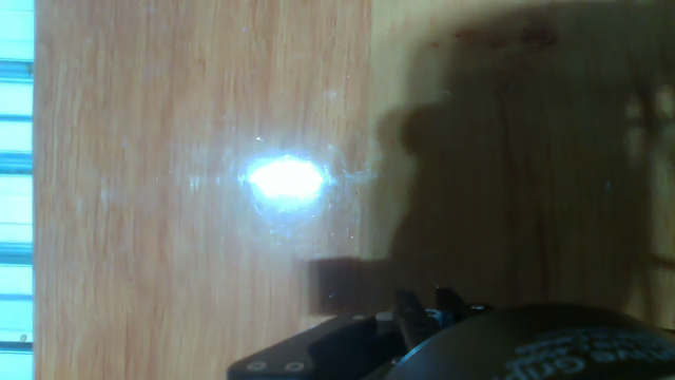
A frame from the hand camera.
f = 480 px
Tell me how far it is between the point at (54, 19) and the point at (134, 288).
[A] 9 cm [B] 14 cm [C] 6 cm

B

If you stretched a string from the point at (247, 208) straight to the point at (304, 178), how long would it be?
[A] 2 cm [B] 3 cm

B

Quick one: depth of the point at (247, 208)?
[A] 24 cm [B] 33 cm

A

What depth does the camera see the point at (54, 19) at?
[A] 23 cm [B] 6 cm [C] 12 cm [D] 44 cm

A

For this image, determine the depth of the point at (304, 178).
[A] 24 cm [B] 41 cm

A

